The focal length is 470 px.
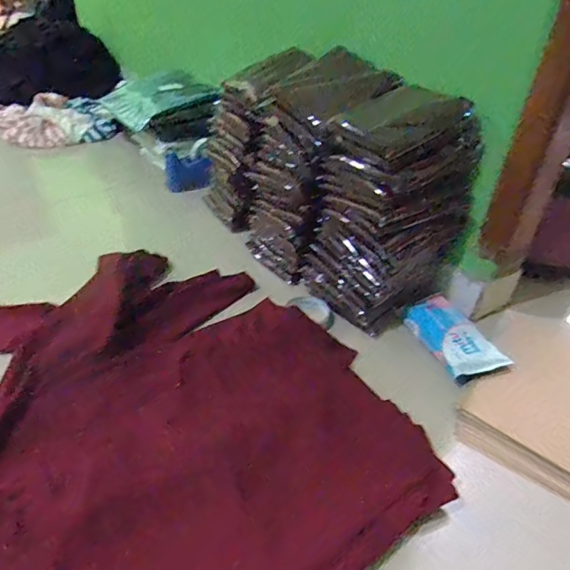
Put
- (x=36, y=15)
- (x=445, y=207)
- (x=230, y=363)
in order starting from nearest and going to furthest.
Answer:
(x=230, y=363)
(x=445, y=207)
(x=36, y=15)

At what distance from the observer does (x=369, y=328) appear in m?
0.822

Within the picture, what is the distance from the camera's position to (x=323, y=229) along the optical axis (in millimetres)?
834

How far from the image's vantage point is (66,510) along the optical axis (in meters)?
0.547

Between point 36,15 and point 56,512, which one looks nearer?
point 56,512

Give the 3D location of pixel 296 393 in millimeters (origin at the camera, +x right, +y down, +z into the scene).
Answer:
(17, 160, 689)

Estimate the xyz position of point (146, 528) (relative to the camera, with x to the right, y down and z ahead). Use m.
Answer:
(-0.155, 0.274, 0.524)

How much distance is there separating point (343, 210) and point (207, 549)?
20.99 inches

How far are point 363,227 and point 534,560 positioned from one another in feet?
1.636

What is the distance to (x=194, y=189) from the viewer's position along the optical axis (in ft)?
3.836

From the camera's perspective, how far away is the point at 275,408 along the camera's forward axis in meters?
0.672

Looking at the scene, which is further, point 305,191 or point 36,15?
point 36,15

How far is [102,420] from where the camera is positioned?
2.053 feet

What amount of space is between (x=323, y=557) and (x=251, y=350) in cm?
30.8

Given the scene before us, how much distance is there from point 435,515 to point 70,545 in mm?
431

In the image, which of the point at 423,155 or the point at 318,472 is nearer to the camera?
the point at 318,472

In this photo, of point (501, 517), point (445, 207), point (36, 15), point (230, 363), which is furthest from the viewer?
point (36, 15)

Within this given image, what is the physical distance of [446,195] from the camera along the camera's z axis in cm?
80.9

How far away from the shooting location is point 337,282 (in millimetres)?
837

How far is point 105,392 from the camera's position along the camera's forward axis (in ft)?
2.139

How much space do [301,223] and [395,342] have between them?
278 millimetres

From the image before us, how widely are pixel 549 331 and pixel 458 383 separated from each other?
37.4 cm

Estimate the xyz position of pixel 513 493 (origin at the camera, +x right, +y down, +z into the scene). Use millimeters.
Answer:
(298, 271, 607)
